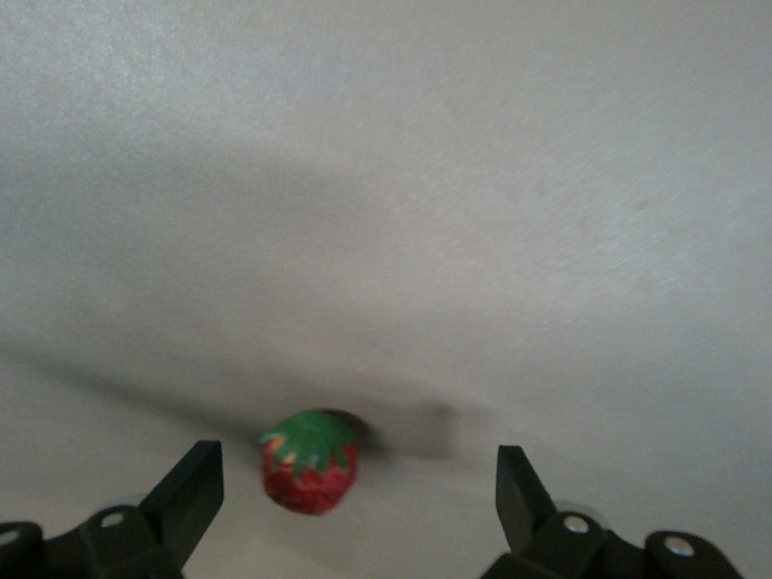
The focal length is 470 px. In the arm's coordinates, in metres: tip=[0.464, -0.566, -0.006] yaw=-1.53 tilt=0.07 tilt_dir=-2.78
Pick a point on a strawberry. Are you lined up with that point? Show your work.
Strawberry: pixel (309, 449)
Where the gripper would land: (360, 469)
Error right in the picture ≈ -0.014 m
Error up in the picture ≈ 0.018 m
Picture right, in the arm's axes = (cos(yaw), sin(yaw)) = (cos(-1.53), sin(-1.53)) = (0.041, -0.999)
Picture up, in the arm's axes = (-sin(yaw), cos(yaw)) = (0.999, 0.041)
Move = error right × picture right + error up × picture up = -0.014 × (0.041, -0.999) + 0.018 × (0.999, 0.041) = (0.017, 0.015) m
Goal = tip + move = (0.464, -0.566) + (0.017, 0.015) = (0.481, -0.551) m
Distance to move = √(0.017² + 0.015²) = 0.023 m
Lined up (within 0.02 m)? 0.023 ≥ 0.02, so no
